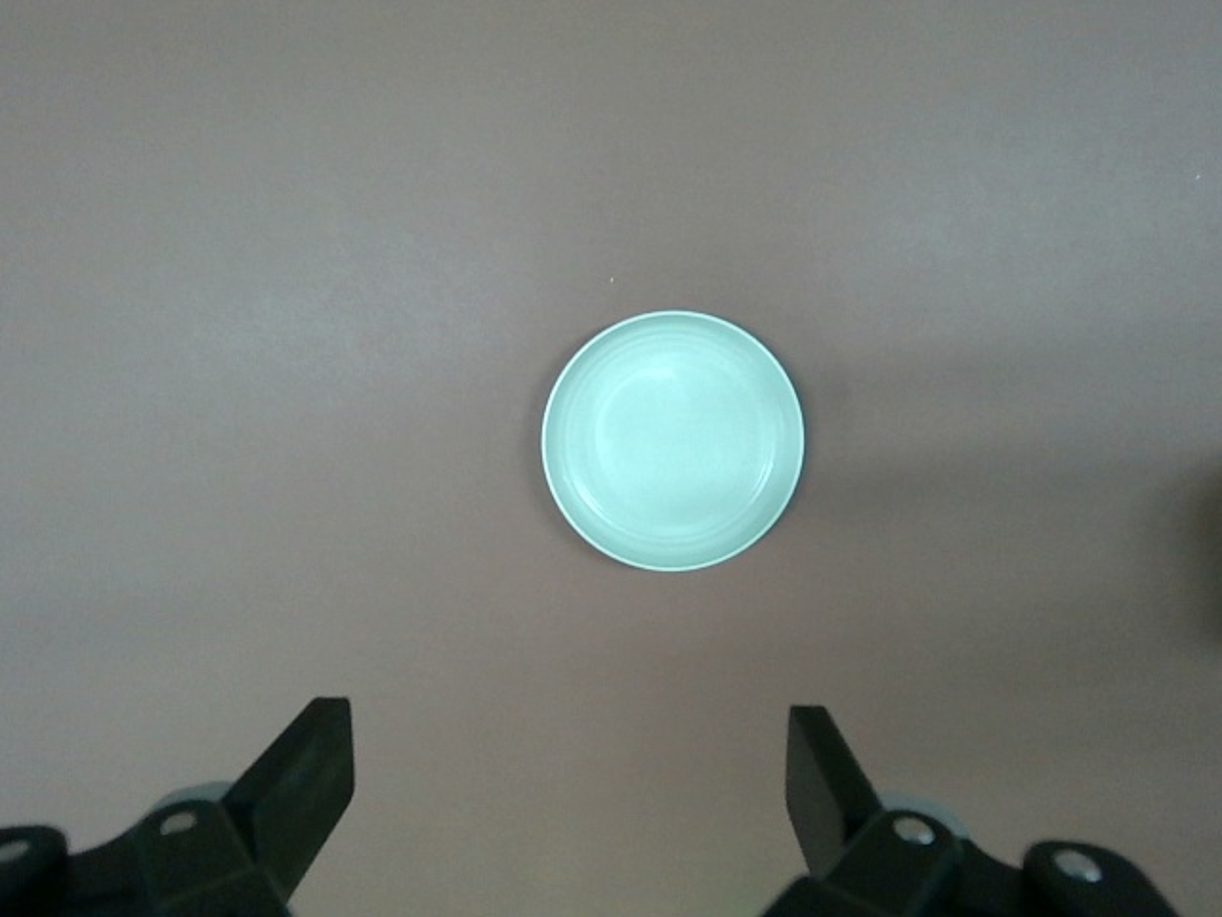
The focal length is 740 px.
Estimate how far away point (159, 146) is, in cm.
52.1
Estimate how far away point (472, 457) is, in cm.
55.3
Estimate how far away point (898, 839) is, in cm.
9.4
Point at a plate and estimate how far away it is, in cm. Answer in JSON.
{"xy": [673, 419], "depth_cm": 54.3}
